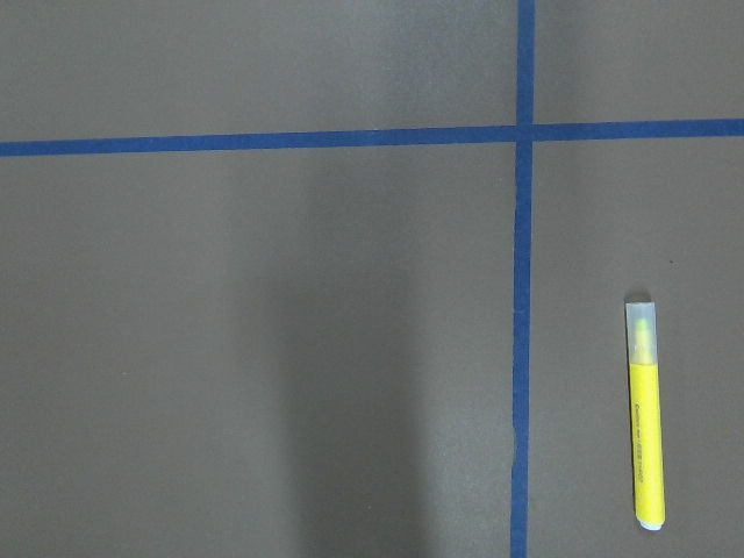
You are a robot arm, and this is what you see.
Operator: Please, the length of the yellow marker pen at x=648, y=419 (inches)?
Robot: 5 in
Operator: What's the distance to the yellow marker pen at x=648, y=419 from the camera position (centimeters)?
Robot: 32 cm
